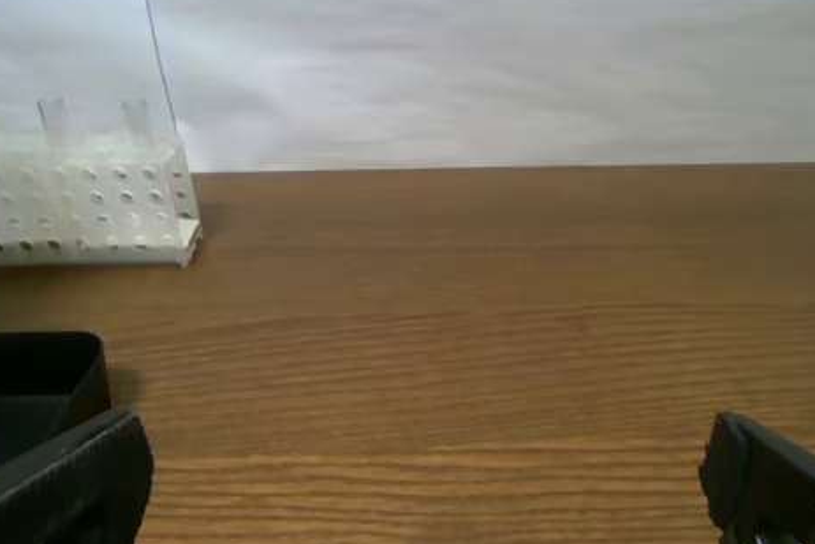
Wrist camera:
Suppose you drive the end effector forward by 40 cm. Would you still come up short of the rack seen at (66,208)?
No.

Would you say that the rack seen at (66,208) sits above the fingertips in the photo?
Yes.

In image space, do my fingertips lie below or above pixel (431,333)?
In the image, the fingertips are below pixel (431,333).

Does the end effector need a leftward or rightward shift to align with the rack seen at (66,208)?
That's left.

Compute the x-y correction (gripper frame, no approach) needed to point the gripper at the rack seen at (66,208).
It's 28.0 cm to the left and 9.2 cm down in the gripper's frame.

